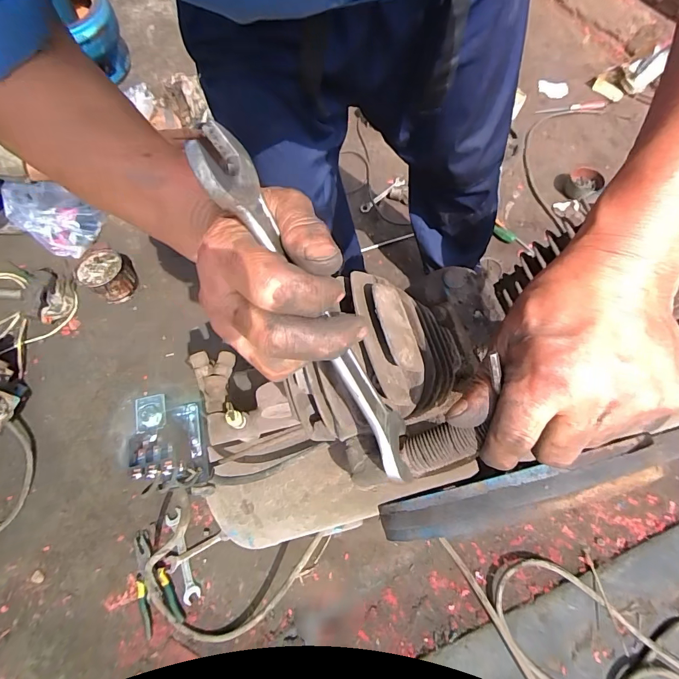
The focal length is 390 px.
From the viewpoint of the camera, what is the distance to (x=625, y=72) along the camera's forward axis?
1.40m

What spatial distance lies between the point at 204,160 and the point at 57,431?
1115 mm

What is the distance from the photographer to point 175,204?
252 mm

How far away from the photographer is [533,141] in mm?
1335

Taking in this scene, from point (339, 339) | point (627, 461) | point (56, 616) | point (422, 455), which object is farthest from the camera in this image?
point (56, 616)

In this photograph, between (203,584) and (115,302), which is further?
(115,302)

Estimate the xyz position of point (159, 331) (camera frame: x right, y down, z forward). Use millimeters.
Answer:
(-508, -24, 1106)

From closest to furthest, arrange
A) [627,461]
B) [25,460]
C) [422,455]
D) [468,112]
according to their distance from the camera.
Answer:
[422,455] → [627,461] → [468,112] → [25,460]

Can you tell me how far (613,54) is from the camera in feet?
4.86

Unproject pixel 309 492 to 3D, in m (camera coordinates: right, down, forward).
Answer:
(-0.044, 0.225, 0.575)

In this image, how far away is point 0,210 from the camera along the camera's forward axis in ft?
3.92

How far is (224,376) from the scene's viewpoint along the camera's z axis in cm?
53.9

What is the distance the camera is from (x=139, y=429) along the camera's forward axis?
38.3 centimetres

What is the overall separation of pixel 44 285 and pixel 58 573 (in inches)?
30.43

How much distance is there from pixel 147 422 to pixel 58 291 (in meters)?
1.02

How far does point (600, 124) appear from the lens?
135.5 centimetres

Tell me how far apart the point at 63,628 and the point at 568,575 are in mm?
1113

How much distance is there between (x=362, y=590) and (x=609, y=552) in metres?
0.55

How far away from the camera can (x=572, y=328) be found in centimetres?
19.3

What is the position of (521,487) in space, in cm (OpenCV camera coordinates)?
(13.0, 10.6, 28.0)

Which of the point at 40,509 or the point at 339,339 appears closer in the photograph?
the point at 339,339

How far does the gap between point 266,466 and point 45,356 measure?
0.93 meters

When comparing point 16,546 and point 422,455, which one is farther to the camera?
point 16,546
